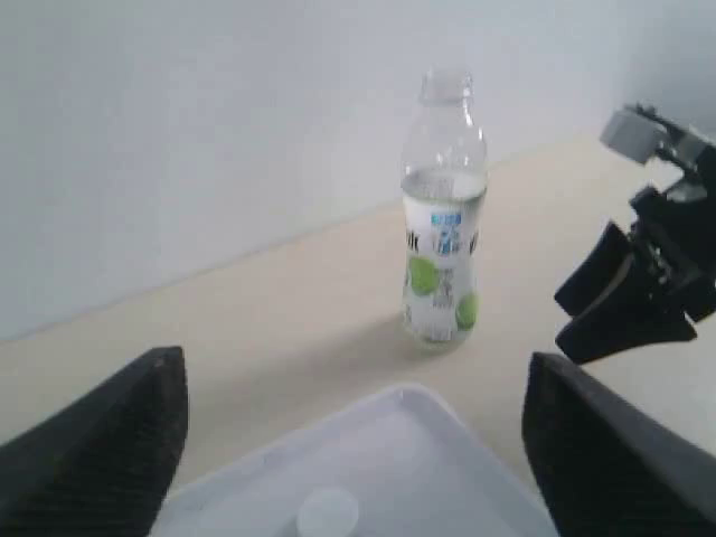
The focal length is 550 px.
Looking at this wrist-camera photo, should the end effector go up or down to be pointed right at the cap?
Down
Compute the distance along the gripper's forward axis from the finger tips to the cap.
6.3 inches
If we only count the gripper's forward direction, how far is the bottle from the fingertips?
10.3 inches
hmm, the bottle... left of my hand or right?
Right
